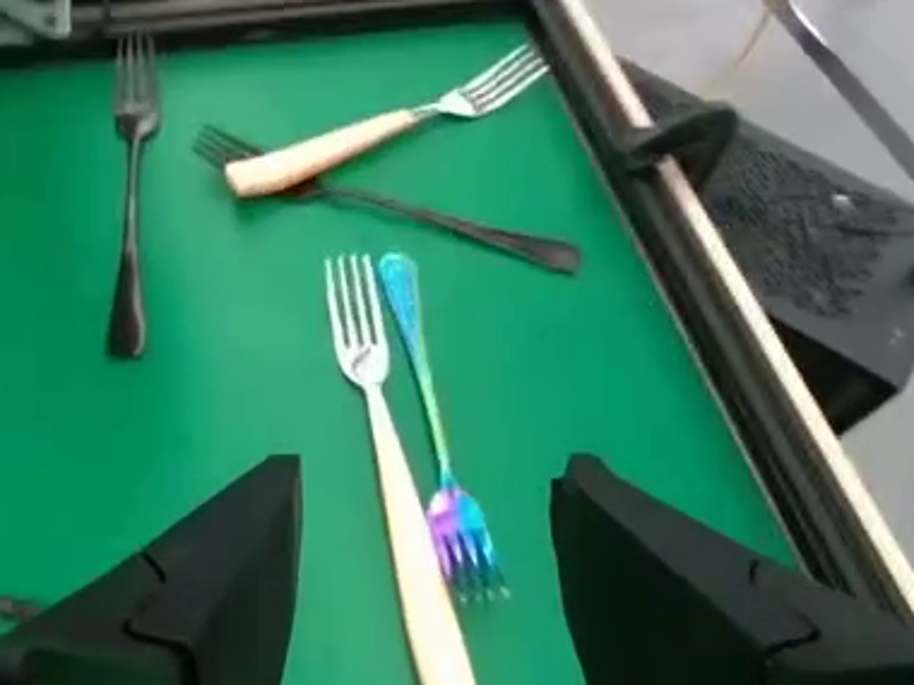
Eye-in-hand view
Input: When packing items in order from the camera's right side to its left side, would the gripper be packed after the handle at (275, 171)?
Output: No.
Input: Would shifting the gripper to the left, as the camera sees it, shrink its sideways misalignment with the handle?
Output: Yes.
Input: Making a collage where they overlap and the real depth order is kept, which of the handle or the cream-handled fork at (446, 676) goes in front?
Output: The cream-handled fork.
